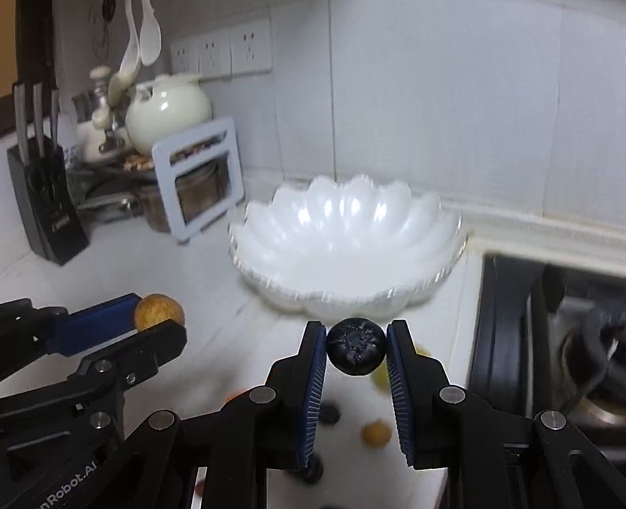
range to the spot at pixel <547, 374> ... 20.5 centimetres.
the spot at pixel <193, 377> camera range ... 30.7 centimetres.
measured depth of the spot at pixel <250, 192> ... 64.2 centimetres.
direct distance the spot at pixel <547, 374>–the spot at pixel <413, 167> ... 36.3 centimetres.
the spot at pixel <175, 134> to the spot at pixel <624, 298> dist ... 65.8 centimetres.
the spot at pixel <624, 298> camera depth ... 25.0 centimetres.
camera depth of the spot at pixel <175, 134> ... 49.5 centimetres.
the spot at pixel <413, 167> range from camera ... 48.6 centimetres.
